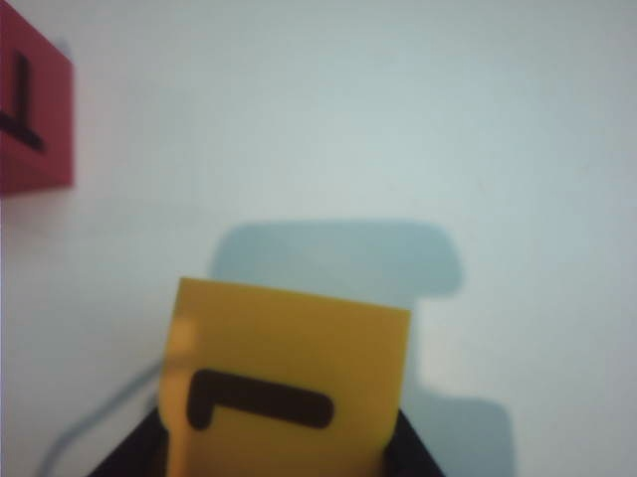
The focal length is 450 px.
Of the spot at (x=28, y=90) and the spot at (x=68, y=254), the spot at (x=68, y=254) is lower.
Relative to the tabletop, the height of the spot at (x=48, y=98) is 2 centimeters.
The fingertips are 5 centimeters off the tabletop.
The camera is 15 centimeters above the tabletop.
